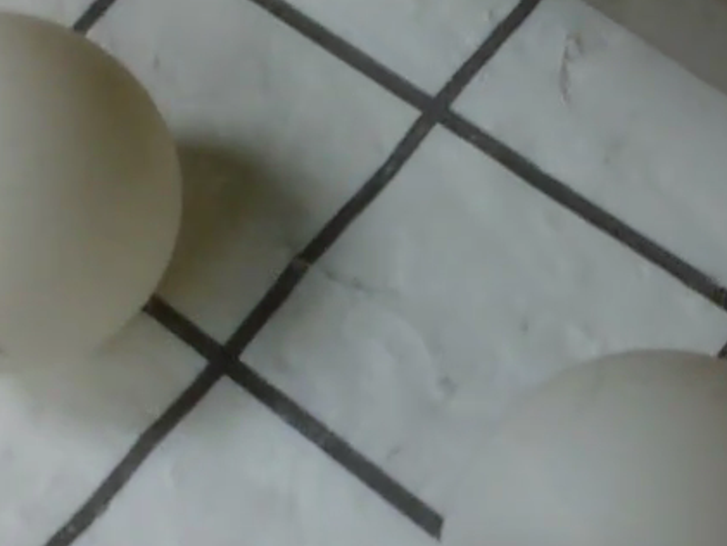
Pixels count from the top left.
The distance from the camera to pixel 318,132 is 8 in.
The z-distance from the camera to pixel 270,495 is 7 in.
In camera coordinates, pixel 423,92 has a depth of 8 in.
